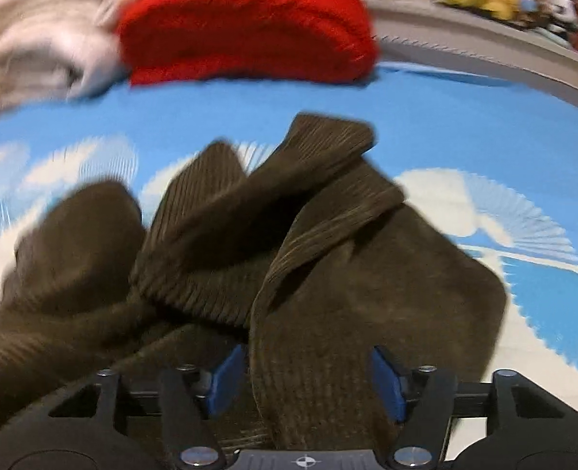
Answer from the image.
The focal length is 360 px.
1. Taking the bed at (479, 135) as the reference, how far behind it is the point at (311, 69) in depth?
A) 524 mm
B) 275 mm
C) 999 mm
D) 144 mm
D
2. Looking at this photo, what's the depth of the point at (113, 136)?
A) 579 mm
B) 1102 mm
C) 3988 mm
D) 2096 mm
A
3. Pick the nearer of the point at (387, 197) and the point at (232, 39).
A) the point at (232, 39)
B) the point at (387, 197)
B
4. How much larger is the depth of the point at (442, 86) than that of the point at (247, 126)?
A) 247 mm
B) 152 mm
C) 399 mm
B
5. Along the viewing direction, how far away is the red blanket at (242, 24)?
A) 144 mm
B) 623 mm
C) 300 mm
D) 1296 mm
B
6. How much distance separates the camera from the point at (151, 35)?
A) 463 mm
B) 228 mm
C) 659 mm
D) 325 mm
C
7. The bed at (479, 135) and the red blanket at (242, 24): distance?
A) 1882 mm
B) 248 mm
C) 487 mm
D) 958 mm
C
